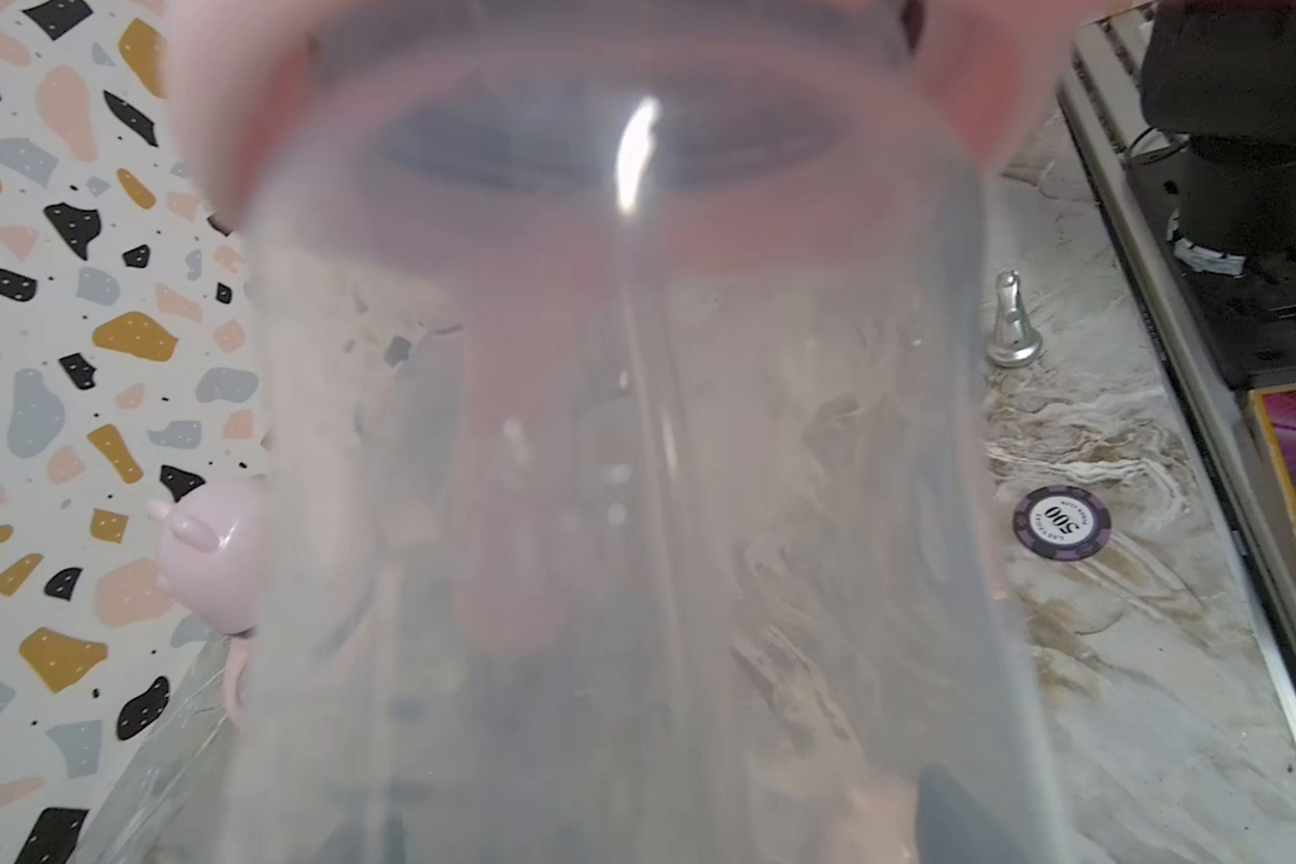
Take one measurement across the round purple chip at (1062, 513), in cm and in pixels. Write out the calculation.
Physical size: about 3.8 cm
Opposite edges: (1062, 485), (1062, 560)
Apparent size = 560 - 485 = 75 px
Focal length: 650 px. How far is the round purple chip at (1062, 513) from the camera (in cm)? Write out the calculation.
Distance from the camera = focal length * physical size / apparent size = 650 * 3.8 / 75 = 32.9 cm
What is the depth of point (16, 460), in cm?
48.7
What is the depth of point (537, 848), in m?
0.201
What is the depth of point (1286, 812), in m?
0.232
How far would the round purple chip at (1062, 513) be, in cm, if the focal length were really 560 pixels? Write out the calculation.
Distance from the camera = focal length * physical size / apparent size = 560 * 3.8 / 75 = 28.4 cm
